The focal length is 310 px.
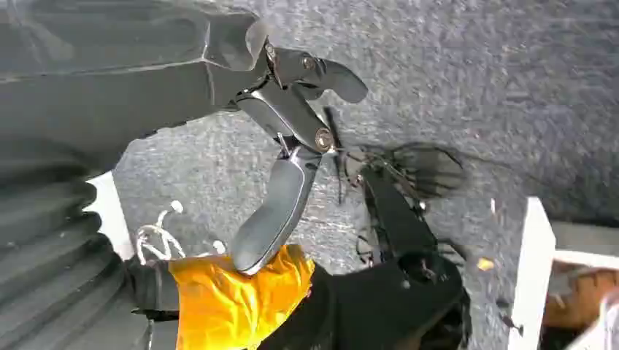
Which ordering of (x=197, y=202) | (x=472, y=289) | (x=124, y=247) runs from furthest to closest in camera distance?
(x=124, y=247), (x=197, y=202), (x=472, y=289)

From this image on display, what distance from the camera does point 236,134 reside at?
2.791 ft

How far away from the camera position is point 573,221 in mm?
529

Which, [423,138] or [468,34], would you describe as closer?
[468,34]

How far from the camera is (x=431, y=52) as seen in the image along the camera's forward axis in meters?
0.55

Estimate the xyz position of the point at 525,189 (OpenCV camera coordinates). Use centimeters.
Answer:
(37.5, 2.2, 55.1)

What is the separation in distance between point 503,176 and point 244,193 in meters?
0.65

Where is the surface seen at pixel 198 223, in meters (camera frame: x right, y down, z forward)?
(-0.398, 0.161, 1.070)

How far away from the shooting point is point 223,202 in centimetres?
96.9

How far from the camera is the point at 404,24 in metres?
0.56

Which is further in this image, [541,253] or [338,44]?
[338,44]

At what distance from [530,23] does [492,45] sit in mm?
55

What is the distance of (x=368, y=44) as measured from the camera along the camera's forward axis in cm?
60.0

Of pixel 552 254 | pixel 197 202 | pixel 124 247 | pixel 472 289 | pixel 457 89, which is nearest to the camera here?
pixel 552 254

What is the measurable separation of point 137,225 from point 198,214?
43.4 cm

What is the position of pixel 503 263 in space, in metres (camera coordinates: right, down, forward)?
(0.374, 0.173, 0.614)

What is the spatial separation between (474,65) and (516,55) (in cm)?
6.0

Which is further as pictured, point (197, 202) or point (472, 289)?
point (197, 202)

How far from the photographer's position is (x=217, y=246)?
105.8cm

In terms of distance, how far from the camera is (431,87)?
1.874ft

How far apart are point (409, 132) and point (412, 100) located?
0.200 ft

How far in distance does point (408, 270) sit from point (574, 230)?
408 mm

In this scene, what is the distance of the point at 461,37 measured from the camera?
522 millimetres
